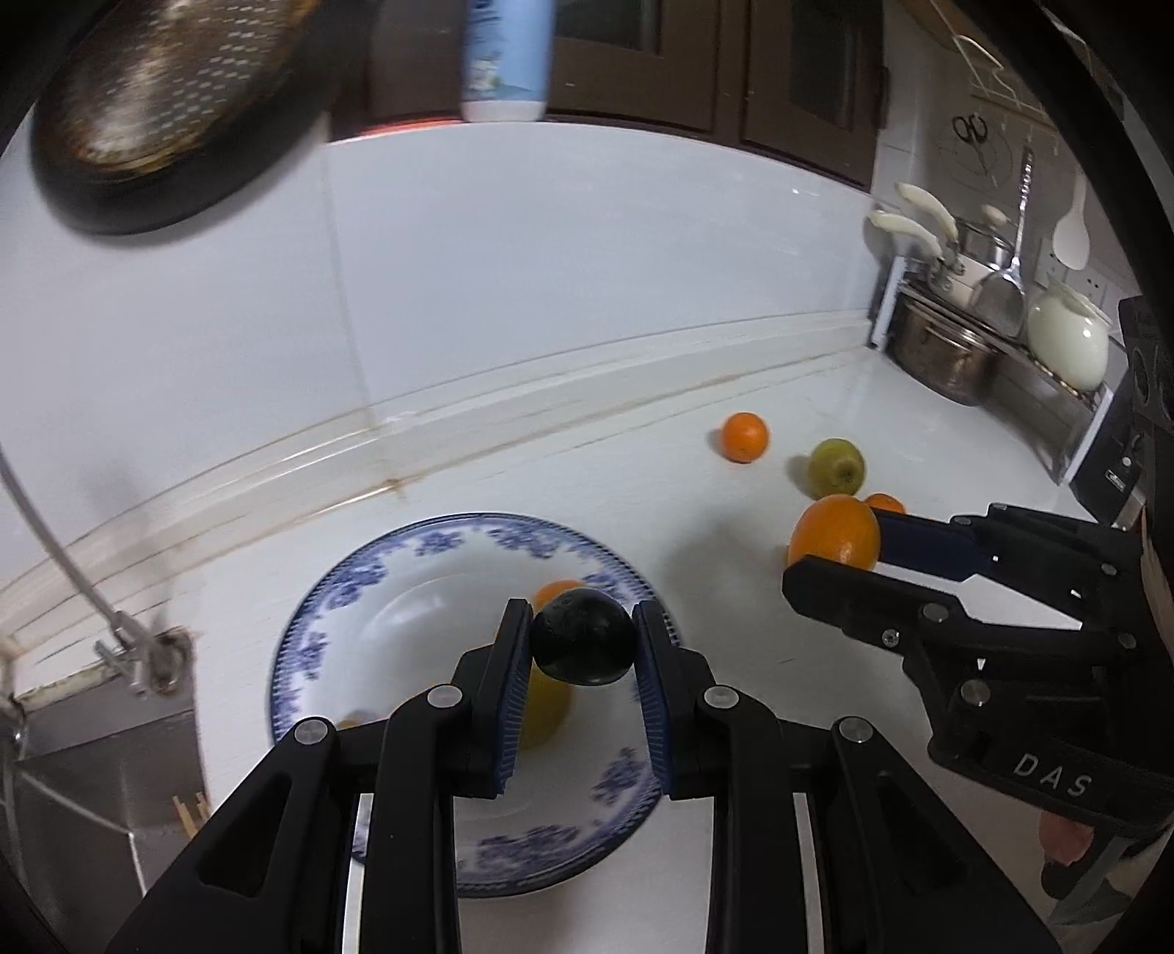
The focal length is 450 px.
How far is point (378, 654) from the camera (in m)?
0.216
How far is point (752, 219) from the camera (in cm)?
35.4
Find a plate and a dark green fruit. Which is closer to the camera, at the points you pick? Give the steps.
Plate: pixel (385, 627), depth ≈ 22.8 cm
Dark green fruit: pixel (580, 637), depth ≈ 10.8 cm
Depths: 10.8 < 22.8
Answer: dark green fruit
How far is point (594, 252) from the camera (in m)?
0.305
